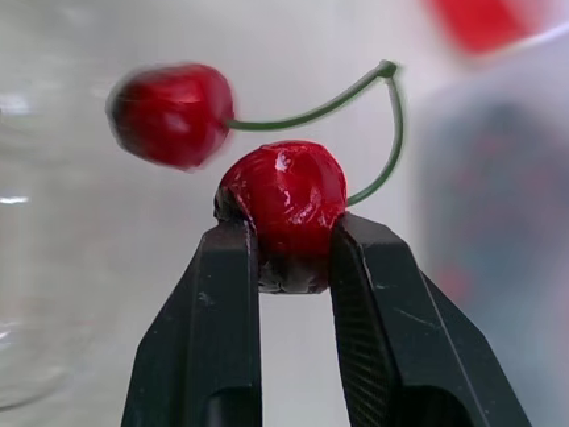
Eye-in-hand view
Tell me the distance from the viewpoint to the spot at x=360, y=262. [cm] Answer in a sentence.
The distance between the lens and the spot at x=360, y=262 is 7.6 cm.
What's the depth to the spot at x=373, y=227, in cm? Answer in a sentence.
From the lens, the spot at x=373, y=227 is about 9.0 cm away.
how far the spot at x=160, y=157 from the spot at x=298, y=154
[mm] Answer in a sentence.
The spot at x=298, y=154 lies at a distance from the spot at x=160, y=157 of about 36 mm.
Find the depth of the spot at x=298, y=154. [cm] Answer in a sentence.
From where the picture was taken, the spot at x=298, y=154 is about 9.9 cm away.
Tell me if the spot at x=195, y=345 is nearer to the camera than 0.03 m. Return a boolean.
False
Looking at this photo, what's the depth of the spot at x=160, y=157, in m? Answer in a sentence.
The camera is separated from the spot at x=160, y=157 by 0.117 m.
